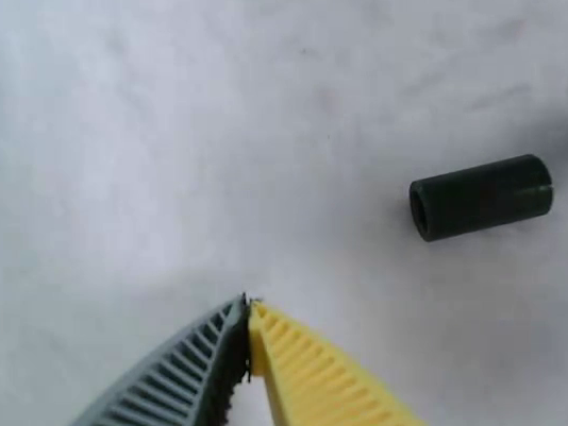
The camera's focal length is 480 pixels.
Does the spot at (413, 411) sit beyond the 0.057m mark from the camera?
yes

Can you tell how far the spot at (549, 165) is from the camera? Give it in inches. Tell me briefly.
The spot at (549, 165) has a depth from the camera of 5.8in.

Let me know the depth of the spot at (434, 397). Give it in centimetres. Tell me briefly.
From where the picture was taken, the spot at (434, 397) is about 13.5cm away.

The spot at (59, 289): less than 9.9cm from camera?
no

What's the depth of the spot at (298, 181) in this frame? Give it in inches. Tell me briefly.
From the viewpoint of this photo, the spot at (298, 181) is 5.9in away.

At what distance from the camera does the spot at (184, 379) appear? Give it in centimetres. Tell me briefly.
The distance from the camera to the spot at (184, 379) is 9.3cm.

